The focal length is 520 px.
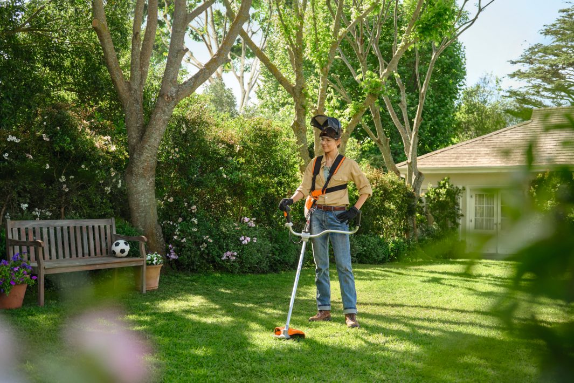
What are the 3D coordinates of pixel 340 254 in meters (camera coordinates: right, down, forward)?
(0.57, 0.66, 5.47)

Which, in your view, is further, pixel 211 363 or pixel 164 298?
pixel 164 298

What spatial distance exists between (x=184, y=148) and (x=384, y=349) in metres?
6.16

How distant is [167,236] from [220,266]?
3.67 ft

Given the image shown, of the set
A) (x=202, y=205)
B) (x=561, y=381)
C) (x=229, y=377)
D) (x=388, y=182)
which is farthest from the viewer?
(x=388, y=182)

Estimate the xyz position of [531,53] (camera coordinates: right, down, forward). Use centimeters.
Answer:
(47, -26, 99)

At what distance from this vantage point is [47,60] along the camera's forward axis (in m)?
8.59

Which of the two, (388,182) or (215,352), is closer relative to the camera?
(215,352)

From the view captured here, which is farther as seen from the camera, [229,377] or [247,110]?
[247,110]

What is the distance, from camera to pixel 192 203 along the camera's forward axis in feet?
32.7

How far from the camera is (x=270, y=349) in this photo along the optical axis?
4574mm

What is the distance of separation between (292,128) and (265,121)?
1163 millimetres

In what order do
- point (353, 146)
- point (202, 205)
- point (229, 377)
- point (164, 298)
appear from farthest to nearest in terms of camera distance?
point (353, 146) > point (202, 205) > point (164, 298) > point (229, 377)

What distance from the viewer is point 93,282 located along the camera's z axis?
25.1ft

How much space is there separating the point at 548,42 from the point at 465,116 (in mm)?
443

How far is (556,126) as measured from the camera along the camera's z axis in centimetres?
71

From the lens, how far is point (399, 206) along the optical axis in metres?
14.2

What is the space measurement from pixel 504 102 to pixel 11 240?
7.04 metres

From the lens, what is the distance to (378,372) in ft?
13.3

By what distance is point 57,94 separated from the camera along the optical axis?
909 centimetres

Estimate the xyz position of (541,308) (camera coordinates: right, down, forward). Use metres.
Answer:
(0.34, 0.16, 0.71)

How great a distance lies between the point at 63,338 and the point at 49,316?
104cm

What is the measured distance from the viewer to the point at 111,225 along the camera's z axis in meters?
8.01
